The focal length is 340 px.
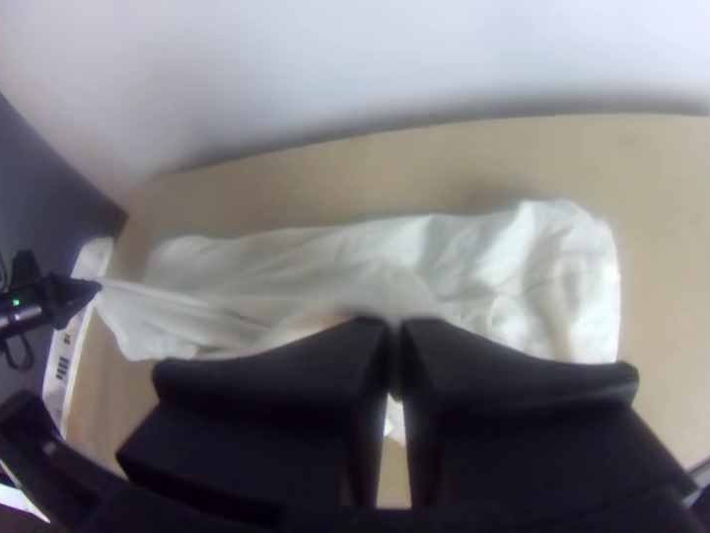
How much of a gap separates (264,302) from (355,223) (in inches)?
4.66

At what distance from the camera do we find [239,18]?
0.359m

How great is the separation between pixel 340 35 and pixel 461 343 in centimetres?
43.4

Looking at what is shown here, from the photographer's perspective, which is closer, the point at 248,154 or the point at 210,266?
the point at 210,266

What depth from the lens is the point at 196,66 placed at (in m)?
0.455

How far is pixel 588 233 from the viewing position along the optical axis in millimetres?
200

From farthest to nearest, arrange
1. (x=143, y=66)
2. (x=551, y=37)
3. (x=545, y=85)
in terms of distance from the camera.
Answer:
(x=143, y=66) → (x=545, y=85) → (x=551, y=37)

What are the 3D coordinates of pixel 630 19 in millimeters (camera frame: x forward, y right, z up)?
(209, 311, 278)

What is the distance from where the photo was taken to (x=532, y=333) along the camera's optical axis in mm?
200

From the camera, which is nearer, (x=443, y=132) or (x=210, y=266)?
(x=443, y=132)

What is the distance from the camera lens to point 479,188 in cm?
28.9

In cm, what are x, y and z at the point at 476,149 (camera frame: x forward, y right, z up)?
(30.9, 12.1, 11.6)

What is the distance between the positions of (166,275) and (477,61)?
509mm

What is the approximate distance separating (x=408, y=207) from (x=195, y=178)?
43.5cm

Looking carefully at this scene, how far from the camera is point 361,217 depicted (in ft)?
1.104

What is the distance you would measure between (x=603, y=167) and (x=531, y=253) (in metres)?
0.125

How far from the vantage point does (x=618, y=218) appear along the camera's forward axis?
0.213 m

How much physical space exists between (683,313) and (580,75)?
0.330 meters

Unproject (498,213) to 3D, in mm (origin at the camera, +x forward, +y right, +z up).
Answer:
(238, 108, 39)

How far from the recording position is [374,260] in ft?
0.938

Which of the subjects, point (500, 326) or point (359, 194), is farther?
point (359, 194)

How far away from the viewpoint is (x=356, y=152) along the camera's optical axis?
0.385m

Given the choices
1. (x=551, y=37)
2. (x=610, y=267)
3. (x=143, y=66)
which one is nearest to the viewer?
(x=610, y=267)
